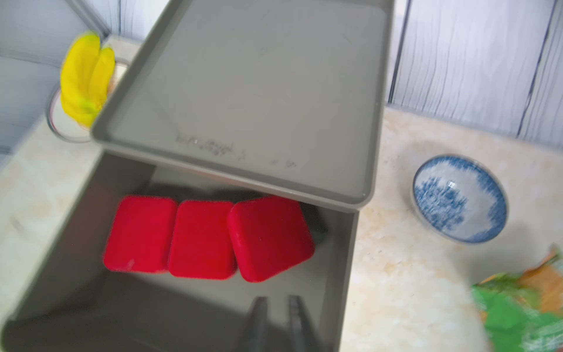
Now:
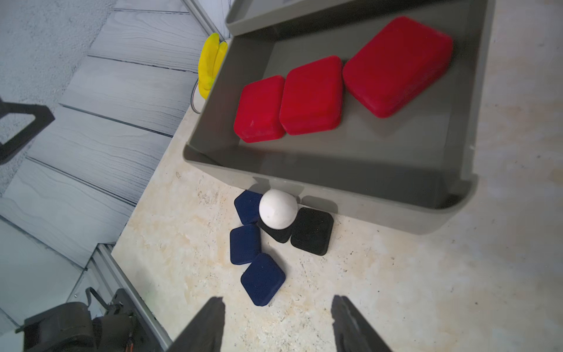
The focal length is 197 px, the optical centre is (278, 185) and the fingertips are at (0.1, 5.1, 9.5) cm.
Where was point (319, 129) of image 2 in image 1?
[210, 278]
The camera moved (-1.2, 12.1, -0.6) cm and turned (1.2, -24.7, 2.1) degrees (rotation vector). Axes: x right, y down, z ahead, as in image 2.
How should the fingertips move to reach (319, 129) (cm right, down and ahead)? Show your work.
Match in image 1: (210, 278)
Lens distortion: small
Without the rotation = (210, 278) rotated by (-1.2, 24.7, -2.1) degrees = (301, 279)
Disparity in y = 279 - 129 = 150 px
Pixels from centre = 279 - 185 = 94 px
Depth = (focal length · move down - pixels from centre · move ahead) / disparity = (197 · 12.1 - 94 · (-0.6)) / 150 = (2383.7 - (-56.4)) / 150 = 2440.1 / 150 = 16.3 cm
Right of the camera ≈ 3.4 cm
Down from the camera ≈ -4.3 cm
Offset = (right, down, depth) - fingertips = (3.4, -4.3, 16.3) - (0.1, 5.1, 9.5) = (3.3, -9.4, 6.8) cm
Would the fingertips close on that exact spot? no
